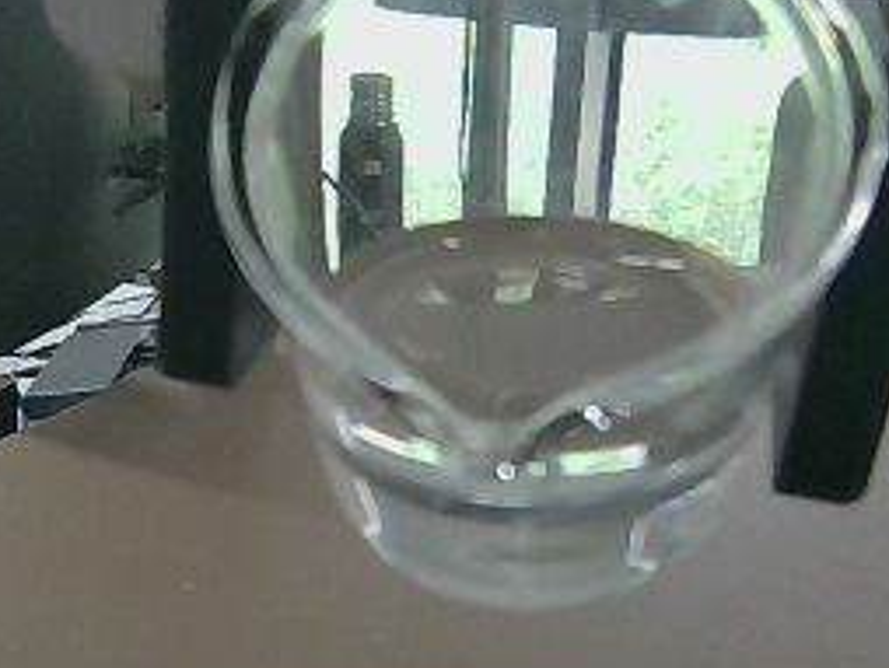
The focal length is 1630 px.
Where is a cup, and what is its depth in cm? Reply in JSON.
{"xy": [551, 117], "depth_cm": 12.9}
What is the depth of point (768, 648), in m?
0.677
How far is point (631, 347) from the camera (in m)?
0.124
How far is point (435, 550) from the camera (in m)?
0.134
